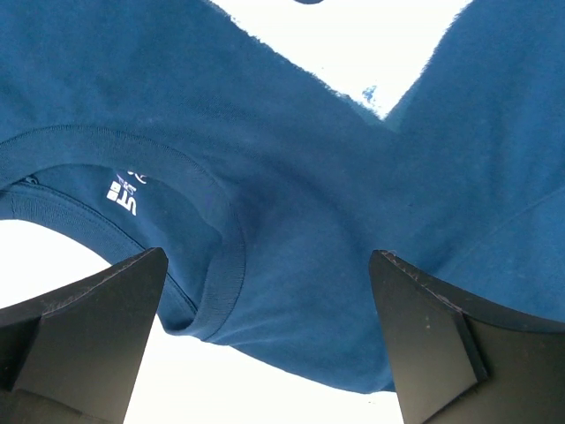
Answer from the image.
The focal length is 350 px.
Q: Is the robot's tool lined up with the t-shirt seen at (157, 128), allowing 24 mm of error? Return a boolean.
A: False
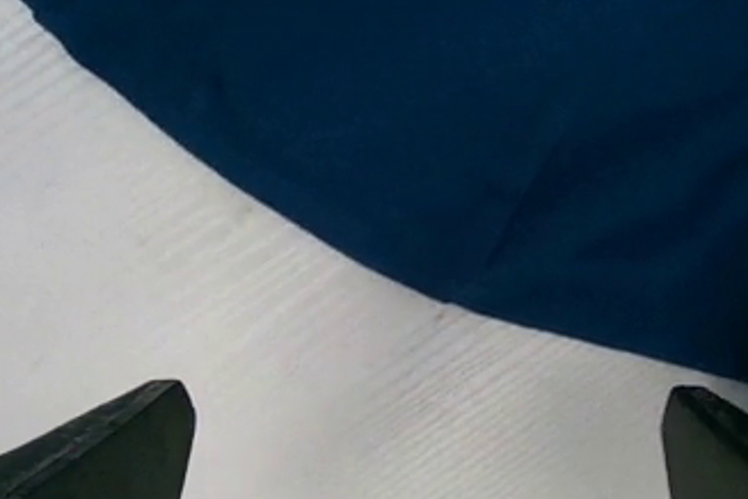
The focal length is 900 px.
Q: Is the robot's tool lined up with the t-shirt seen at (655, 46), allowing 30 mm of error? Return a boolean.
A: False
